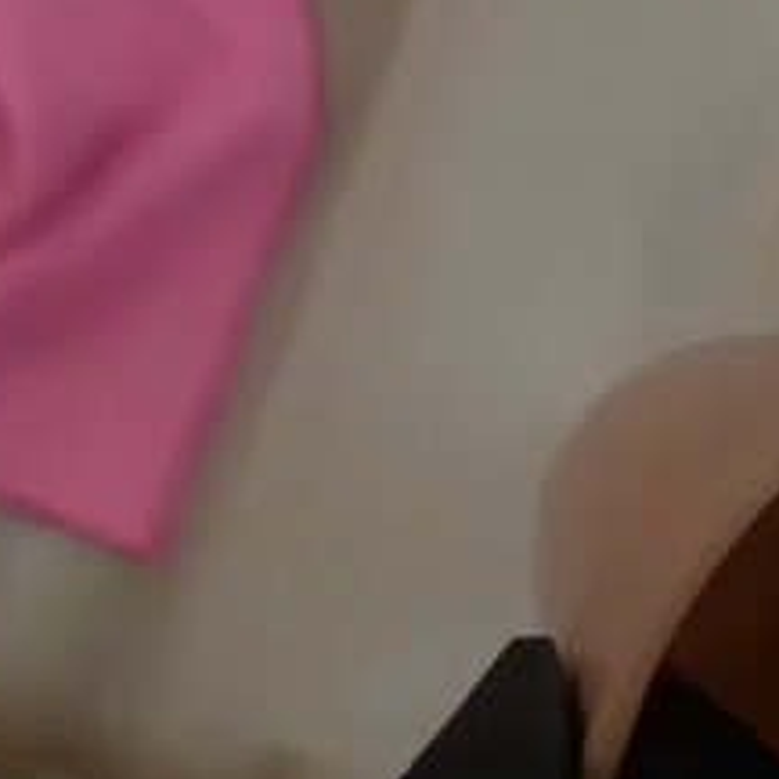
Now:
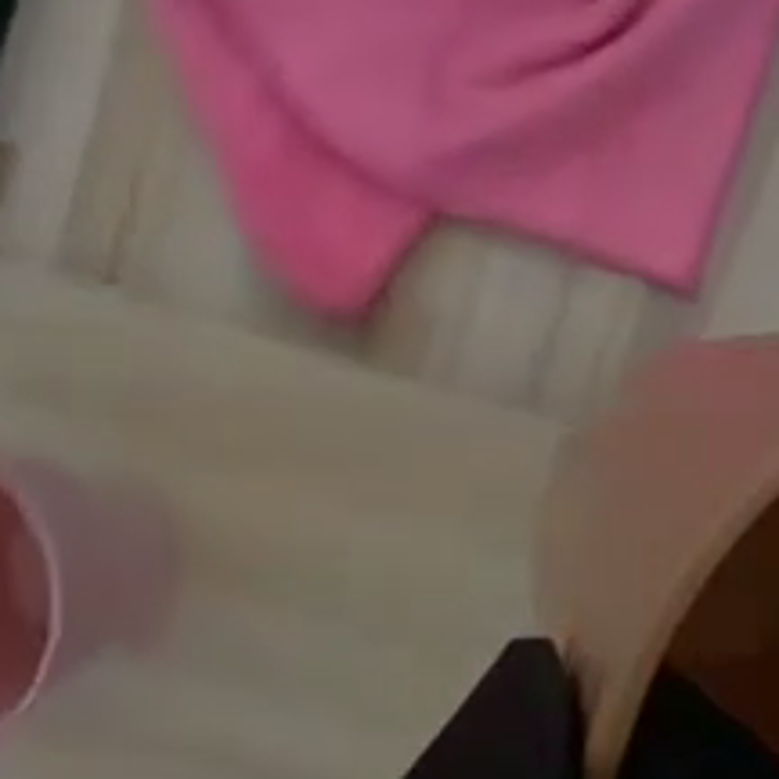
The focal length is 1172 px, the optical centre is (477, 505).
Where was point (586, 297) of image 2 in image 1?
[17, 561]
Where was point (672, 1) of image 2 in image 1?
[122, 190]
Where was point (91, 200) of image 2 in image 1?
out of view
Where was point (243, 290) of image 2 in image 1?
out of view
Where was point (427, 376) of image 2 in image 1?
out of view
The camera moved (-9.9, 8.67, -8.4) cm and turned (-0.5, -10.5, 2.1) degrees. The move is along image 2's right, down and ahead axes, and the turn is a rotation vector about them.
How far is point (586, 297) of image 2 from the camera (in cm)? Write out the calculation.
Same point in image 1: (17, 561)
Lens distortion: small
Without the rotation = (17, 561) rotated by (0.5, 10.5, -2.1) degrees = (253, 560)
Shift in x = 253 - 586 = -333 px
Pixels from centre = 253 - 477 = -224 px
Depth = (focal length * move right - pixels from centre * move ahead) / shift = (1172 * (-9.9) - (-224) * (-8.4)) / (-333) = (-11602.8 - 1881.6) / (-333) = -13484.4 / (-333) = 40.5 cm
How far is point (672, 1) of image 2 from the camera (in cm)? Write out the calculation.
Same point in image 1: (122, 190)
Lens distortion: small
Without the rotation = (122, 190) rotated by (0.5, 10.5, -2.1) degrees = (335, 200)
Shift in x = 335 - 672 = -337 px
Pixels from centre = 335 - 477 = -142 px
Depth = (focal length * move right - pixels from centre * move ahead) / shift = (1172 * (-9.9) - (-142) * (-8.4)) / (-337) = (-11602.8 - 1192.8) / (-337) = -12795.6 / (-337) = 38.0 cm
